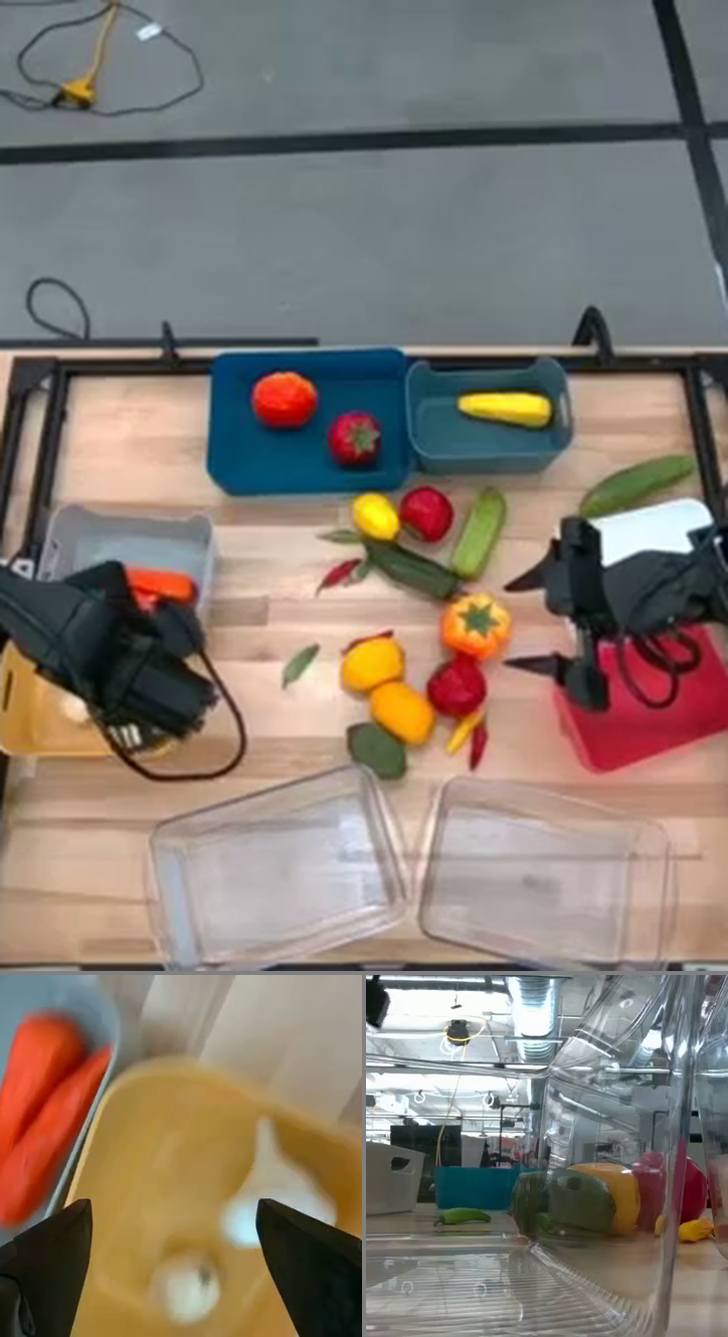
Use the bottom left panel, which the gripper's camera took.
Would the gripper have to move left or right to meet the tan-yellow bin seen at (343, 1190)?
right

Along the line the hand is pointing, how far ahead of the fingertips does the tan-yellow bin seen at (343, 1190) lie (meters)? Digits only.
0.068

